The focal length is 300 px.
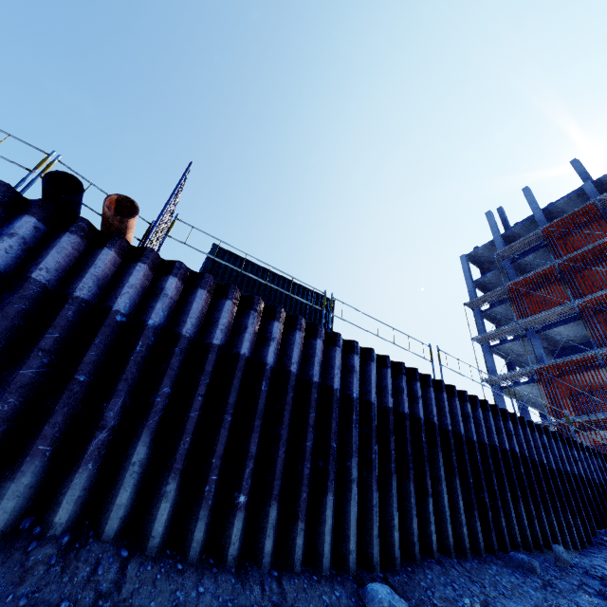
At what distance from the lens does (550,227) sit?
86.1 ft

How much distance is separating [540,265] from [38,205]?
123 ft

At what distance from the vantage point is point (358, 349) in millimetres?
6750

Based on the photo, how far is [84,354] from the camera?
155 inches

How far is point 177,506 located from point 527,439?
1010cm

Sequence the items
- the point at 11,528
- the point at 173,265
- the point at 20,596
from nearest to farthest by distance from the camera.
the point at 20,596, the point at 11,528, the point at 173,265

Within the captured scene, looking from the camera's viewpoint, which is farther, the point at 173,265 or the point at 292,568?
the point at 173,265

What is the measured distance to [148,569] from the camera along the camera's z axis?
10.8 ft

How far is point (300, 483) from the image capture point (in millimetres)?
4773

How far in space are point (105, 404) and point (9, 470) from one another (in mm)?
1003

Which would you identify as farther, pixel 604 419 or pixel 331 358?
pixel 604 419

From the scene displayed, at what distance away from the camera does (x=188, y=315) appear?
4922 mm

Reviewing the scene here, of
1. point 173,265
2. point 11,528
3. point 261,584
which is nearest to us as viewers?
point 11,528

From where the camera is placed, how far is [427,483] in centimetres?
620

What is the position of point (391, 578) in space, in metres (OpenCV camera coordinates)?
(1.39, 4.34, 4.80)

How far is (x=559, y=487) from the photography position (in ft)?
29.5

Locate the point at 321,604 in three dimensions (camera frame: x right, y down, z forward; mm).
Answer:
(235, 3823, 3854)

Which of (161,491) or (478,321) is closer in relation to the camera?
(161,491)

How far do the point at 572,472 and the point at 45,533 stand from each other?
13700mm

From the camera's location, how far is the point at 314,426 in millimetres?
5375

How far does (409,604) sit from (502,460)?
17.7 feet

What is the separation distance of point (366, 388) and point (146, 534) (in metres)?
4.43

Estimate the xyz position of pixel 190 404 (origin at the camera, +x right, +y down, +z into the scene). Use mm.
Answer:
(-1637, 1459, 4383)
